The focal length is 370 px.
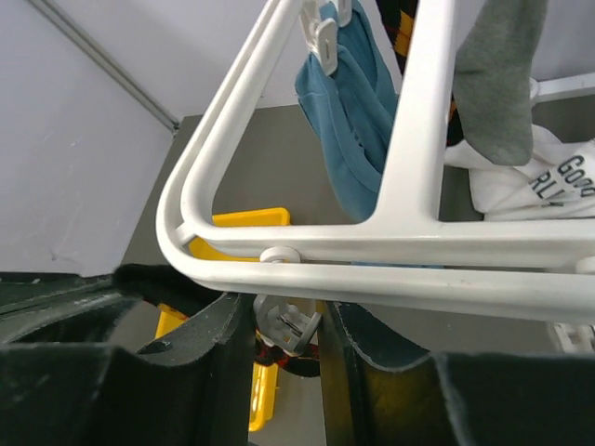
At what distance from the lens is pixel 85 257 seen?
90.0 cm

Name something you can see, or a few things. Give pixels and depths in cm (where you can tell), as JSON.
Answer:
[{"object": "argyle sock", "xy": [299, 359]}, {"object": "white hanger", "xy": [390, 282]}, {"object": "yellow tray", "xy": [244, 219]}, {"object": "white lettered garment", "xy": [544, 178]}, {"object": "small white clip", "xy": [290, 321], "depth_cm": 12.5}, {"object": "grey sock", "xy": [493, 84]}]

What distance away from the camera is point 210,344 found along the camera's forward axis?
76 millimetres

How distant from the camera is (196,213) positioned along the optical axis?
5.08 inches

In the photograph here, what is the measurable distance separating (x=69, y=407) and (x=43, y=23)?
1.015m

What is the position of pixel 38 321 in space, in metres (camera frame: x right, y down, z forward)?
(-0.115, 0.043, 0.160)

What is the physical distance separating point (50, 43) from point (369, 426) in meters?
1.013

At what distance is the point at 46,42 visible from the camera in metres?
0.782

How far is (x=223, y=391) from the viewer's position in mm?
63

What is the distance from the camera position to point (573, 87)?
23.50 inches

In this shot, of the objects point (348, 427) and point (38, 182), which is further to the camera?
point (38, 182)

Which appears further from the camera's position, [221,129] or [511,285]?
[221,129]

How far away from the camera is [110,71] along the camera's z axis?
895 mm

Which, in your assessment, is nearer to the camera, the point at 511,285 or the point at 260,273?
the point at 511,285

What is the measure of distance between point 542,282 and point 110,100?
1050 mm

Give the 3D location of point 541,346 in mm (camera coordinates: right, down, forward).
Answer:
(328, 161, 484)

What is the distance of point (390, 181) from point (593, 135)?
64.8cm

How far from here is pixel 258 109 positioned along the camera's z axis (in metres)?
0.928
